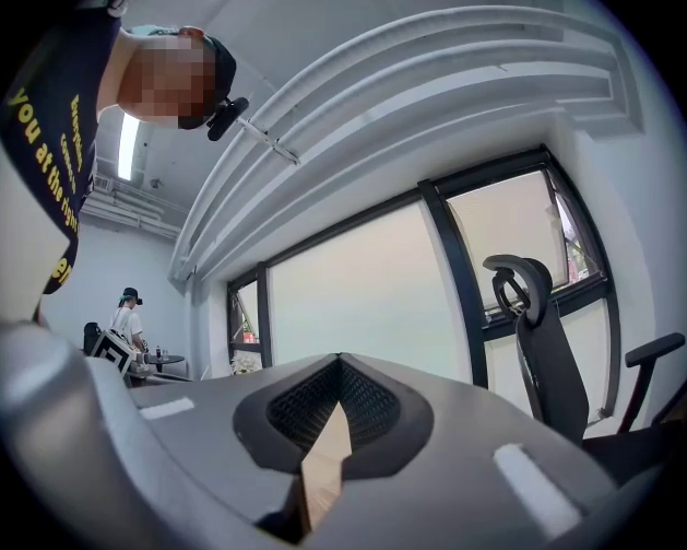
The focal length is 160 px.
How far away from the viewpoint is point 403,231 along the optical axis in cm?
100.7

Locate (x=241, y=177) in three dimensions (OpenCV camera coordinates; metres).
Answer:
(-0.676, -0.649, 0.909)

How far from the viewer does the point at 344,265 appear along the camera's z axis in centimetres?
120.1

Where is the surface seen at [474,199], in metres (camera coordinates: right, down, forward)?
(0.809, -0.465, 0.815)

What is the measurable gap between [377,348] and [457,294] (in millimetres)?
560

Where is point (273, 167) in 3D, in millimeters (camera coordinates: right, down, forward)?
(-426, -654, 863)

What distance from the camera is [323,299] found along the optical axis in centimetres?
124.5

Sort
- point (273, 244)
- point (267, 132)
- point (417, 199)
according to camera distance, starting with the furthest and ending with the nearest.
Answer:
point (273, 244) → point (417, 199) → point (267, 132)

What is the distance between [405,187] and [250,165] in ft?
3.29

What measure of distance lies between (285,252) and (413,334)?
1261 millimetres

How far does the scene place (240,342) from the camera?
6.003 feet

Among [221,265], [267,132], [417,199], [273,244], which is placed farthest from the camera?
[221,265]

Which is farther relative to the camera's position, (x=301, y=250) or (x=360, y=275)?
(x=301, y=250)

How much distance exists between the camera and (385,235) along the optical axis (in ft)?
3.51

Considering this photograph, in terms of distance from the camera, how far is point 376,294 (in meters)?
1.04

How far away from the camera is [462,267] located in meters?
0.71

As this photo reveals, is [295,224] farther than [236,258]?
No

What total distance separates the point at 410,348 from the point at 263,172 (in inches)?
54.11

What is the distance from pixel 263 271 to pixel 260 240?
492 mm

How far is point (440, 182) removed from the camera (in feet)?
2.72

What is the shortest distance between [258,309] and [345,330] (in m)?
1.01

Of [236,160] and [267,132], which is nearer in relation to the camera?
[267,132]

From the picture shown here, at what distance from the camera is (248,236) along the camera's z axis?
1.42 m
